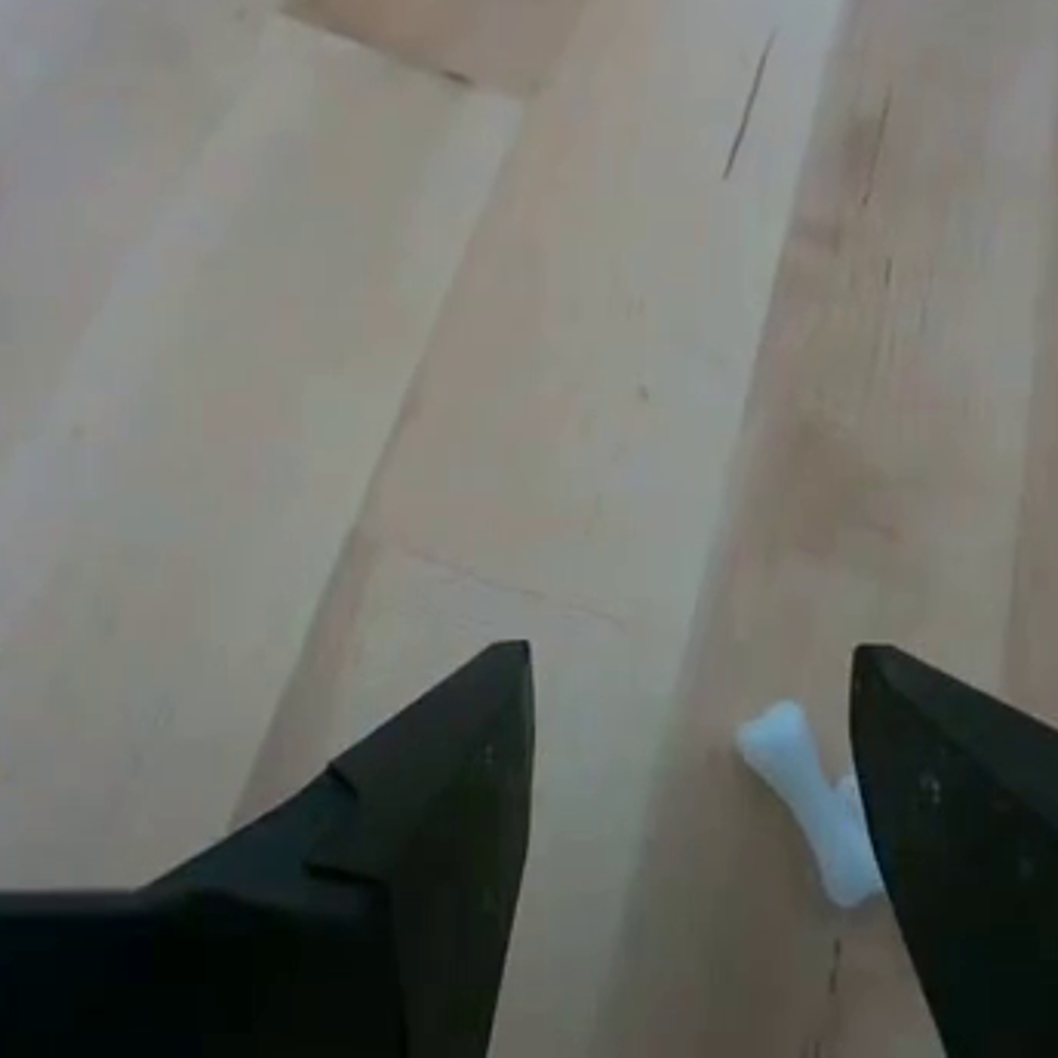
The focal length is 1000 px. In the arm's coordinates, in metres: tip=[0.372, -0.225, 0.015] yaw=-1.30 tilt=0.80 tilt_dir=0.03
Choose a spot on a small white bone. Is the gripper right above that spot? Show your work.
Small white bone: pixel (776, 739)
Going straight down, the gripper lands at: (651, 723)
Gap right in the picture: about 0.016 m
Gap up in the picture: about -0.001 m
Picture right, in the arm's axes = (cos(yaw), sin(yaw)) = (cos(-1.30), sin(-1.30)) = (0.267, -0.964)
Picture up, in the arm's axes = (-sin(yaw), cos(yaw)) = (0.964, 0.267)
Move = gap right * picture right + gap up * picture up = 0.016 * (0.267, -0.964) + (-0.001) * (0.964, 0.267) = (0.003, -0.016) m
New position = tip + move = (0.372, -0.225) + (0.003, -0.016) = (0.375, -0.241) m
Distance to move = sqrt(0.003^2 + (-0.016)^2) = 0.016 m
Lined up (within 0.02 m)? 0.016 < 0.02, so yes
